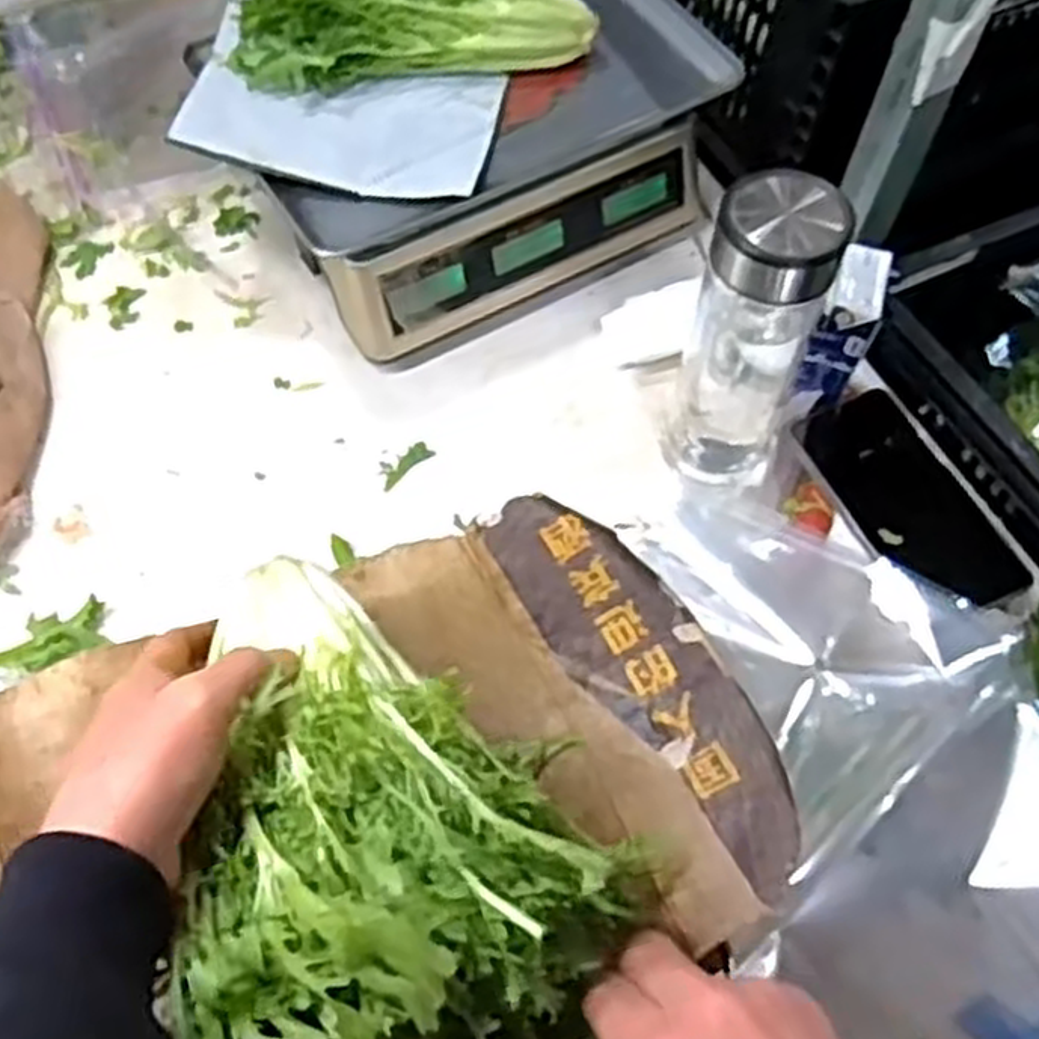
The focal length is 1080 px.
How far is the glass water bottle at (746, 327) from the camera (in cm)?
63.6
